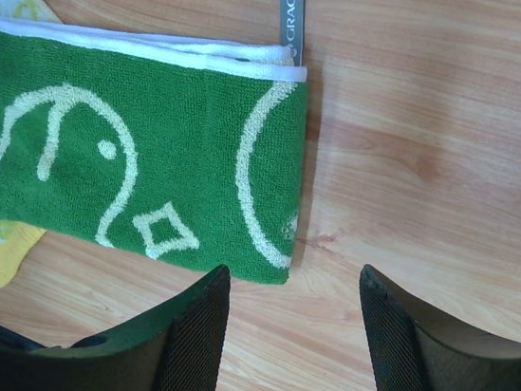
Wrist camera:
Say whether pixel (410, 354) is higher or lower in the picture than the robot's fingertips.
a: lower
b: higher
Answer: a: lower
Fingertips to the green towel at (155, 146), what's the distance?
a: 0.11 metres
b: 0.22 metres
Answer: a: 0.11 metres
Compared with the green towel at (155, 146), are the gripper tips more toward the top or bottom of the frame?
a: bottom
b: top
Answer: a: bottom
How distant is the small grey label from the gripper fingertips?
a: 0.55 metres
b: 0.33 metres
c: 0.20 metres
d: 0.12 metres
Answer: d: 0.12 metres
